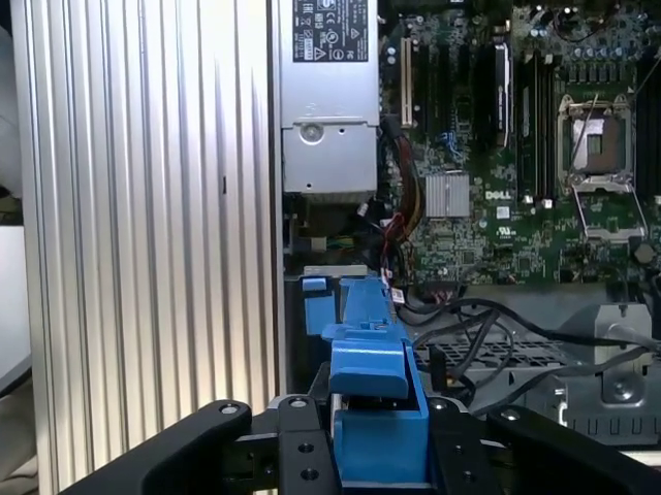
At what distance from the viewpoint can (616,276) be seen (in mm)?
426

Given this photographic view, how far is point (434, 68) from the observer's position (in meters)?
0.412

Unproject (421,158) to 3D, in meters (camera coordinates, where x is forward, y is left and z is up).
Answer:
(0.417, -0.094, 0.097)

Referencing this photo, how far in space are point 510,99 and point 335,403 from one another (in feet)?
1.090

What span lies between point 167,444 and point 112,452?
17.36 inches

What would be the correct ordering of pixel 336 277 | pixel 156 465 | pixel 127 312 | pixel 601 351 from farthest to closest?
1. pixel 127 312
2. pixel 601 351
3. pixel 336 277
4. pixel 156 465

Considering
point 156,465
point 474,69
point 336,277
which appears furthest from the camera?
point 474,69

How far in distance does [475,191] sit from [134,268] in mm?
370

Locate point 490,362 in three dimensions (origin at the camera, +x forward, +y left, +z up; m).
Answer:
(0.362, -0.143, -0.098)

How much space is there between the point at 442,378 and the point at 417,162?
243 mm

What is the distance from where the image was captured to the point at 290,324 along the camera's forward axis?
0.296 metres

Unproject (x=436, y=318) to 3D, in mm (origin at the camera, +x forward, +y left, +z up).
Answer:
(434, -113, -69)

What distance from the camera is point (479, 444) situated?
0.298ft

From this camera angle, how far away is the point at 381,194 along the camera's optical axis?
414mm

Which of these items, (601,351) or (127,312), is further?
(127,312)

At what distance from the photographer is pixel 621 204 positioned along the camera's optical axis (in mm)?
425

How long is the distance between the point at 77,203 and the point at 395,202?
34.0 cm

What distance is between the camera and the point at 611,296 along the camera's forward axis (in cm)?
44.0

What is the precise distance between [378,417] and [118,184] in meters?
0.424

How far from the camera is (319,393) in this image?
0.121m

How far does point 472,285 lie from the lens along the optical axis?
1.400 ft

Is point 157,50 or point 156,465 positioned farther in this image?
point 157,50

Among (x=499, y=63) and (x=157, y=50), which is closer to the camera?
(x=499, y=63)
